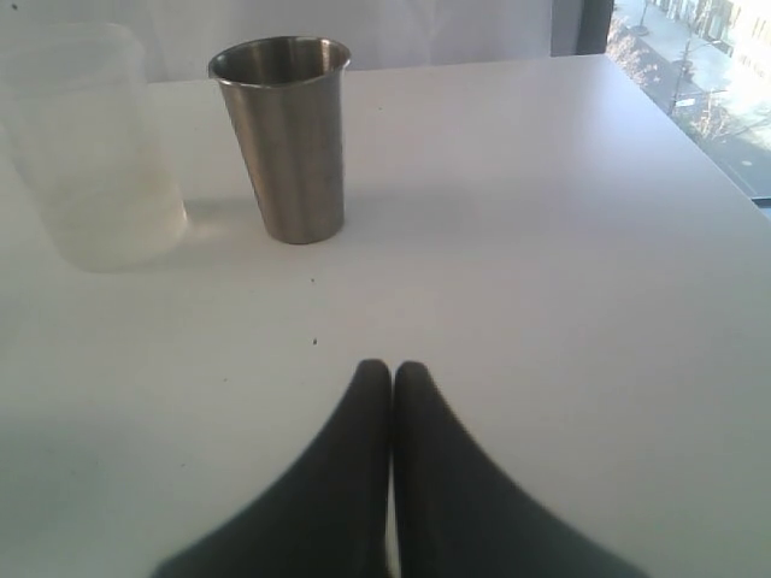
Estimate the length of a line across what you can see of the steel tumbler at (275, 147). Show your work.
Actual size ≈ 13.9 cm
Edges: (272, 236), (279, 37)
Size in the image = √((279 − 272)² + (236 − 37)²) = 199 px
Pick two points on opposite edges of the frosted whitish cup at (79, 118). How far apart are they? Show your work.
Actual size ≈ 15.8 cm
Edges: (55, 27), (119, 267)
Size in the image = √((119 − 55)² + (267 − 27)²) = 248 px
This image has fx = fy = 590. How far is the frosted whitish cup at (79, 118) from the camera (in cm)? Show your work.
Depth = focal length × actual size ÷ size in the image = 590 × 15.8 ÷ 248 = 37.6 cm
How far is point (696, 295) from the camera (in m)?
0.36
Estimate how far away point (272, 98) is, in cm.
34.7
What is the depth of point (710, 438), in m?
0.28
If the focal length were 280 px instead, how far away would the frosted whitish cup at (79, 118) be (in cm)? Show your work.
Depth = focal length × actual size ÷ size in the image = 280 × 15.8 ÷ 248 = 17.8 cm
